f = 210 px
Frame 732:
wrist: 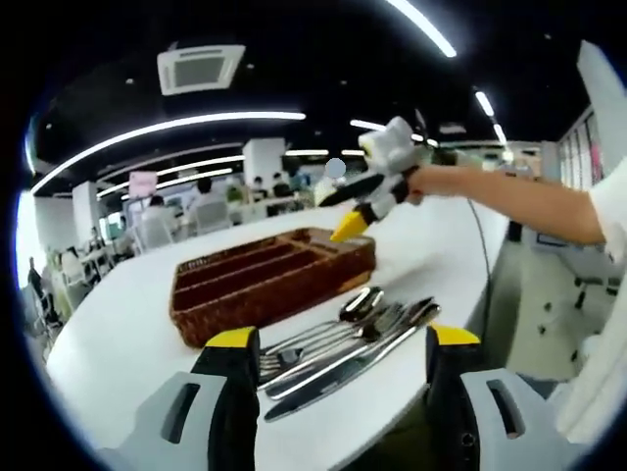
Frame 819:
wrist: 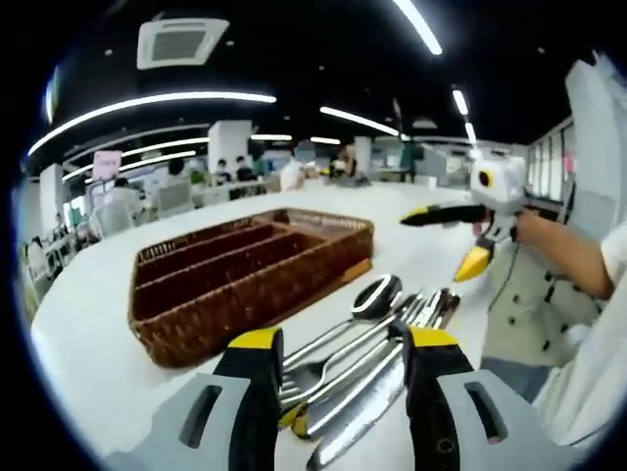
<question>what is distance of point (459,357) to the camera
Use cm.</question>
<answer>6.9 centimetres</answer>
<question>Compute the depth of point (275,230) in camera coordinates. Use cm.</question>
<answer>36.5 centimetres</answer>
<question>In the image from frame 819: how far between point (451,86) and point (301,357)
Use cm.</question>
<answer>421.8 centimetres</answer>
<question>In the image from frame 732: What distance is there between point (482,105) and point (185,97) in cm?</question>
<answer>512.3 centimetres</answer>
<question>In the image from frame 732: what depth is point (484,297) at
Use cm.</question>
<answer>23.6 centimetres</answer>
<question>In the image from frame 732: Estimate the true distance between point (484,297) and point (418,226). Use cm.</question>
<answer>42.3 centimetres</answer>
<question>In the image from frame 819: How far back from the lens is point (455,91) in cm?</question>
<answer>255.4 centimetres</answer>
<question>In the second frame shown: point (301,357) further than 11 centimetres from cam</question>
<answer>yes</answer>
